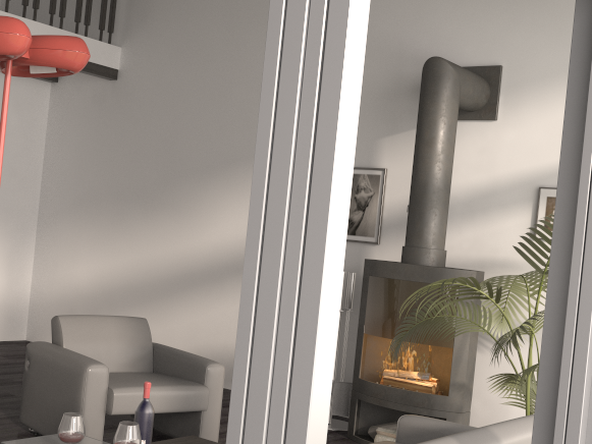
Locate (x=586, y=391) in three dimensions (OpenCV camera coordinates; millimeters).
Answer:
(837, 491, 2663)

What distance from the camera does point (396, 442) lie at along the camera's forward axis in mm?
4318

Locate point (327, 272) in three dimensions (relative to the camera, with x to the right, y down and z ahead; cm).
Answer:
(5, 8, 136)

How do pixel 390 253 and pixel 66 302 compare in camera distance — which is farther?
pixel 66 302

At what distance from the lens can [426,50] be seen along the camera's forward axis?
267 inches

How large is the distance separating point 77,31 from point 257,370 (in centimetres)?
739

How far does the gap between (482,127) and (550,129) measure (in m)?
0.49

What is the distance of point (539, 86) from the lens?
20.6 feet

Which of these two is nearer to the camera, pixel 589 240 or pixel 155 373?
pixel 589 240

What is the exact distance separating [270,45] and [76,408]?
3846 mm

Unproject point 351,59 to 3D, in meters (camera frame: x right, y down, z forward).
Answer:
(0.08, -0.24, 1.37)

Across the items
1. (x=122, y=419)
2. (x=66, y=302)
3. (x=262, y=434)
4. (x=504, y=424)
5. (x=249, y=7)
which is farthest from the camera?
(x=66, y=302)

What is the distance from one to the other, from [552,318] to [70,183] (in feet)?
22.7

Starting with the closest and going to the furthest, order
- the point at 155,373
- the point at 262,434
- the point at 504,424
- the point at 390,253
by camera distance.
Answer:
1. the point at 262,434
2. the point at 504,424
3. the point at 155,373
4. the point at 390,253

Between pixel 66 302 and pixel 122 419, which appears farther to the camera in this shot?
pixel 66 302

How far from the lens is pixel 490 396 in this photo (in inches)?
248

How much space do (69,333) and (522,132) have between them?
3.32m

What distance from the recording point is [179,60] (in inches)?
323

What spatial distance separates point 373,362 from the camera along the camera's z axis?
20.9 feet

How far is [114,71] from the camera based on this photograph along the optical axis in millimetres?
8636

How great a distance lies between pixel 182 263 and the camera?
8.01 metres

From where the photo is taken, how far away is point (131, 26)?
8.60 m

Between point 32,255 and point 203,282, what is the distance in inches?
91.9
